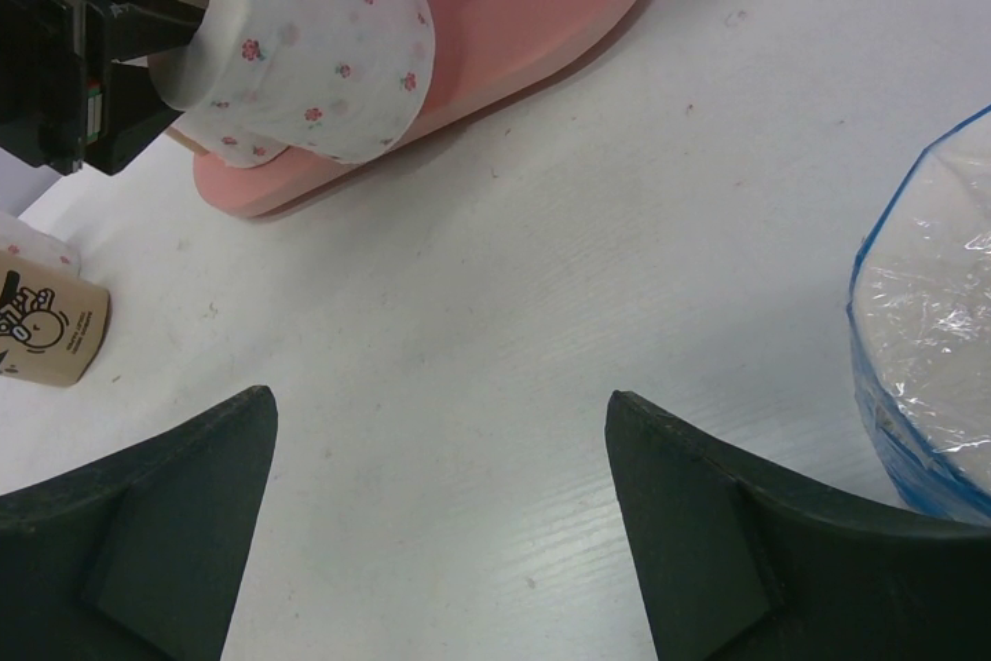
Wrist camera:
- Quick sanity check: is the white roll near (295, 69) closer than 10 centimeters to the end effector tips? (yes/no)
= No
